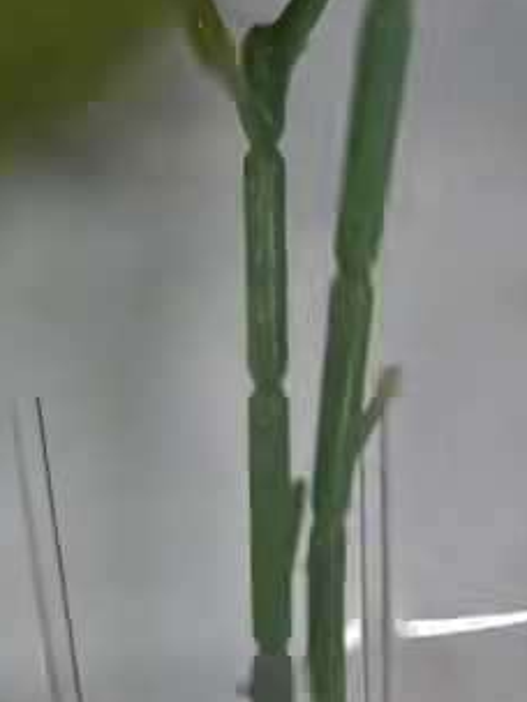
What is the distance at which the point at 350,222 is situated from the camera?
0.16m

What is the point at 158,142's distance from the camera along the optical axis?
0.504 feet

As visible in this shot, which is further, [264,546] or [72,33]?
[264,546]

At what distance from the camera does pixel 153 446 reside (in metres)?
0.16

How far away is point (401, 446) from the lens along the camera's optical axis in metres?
0.17

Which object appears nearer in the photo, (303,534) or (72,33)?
(72,33)

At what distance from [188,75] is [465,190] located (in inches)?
1.99

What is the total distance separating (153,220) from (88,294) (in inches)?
0.64

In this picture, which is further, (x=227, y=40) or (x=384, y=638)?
(x=384, y=638)

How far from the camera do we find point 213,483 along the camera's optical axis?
0.540 feet

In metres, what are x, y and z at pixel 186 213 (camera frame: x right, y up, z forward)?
(-0.013, 0.022, 0.156)

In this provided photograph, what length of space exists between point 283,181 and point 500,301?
45 millimetres

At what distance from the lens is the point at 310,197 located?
158 millimetres

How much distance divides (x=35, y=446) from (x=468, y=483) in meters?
0.08

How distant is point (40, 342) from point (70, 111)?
0.122ft

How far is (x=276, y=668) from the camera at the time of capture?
0.17m

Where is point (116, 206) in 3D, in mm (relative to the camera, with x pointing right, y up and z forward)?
(-24, 23, 154)

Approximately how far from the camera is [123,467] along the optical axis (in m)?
0.16

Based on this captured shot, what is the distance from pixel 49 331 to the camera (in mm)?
156

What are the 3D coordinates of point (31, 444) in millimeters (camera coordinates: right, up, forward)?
(-40, -16, 159)
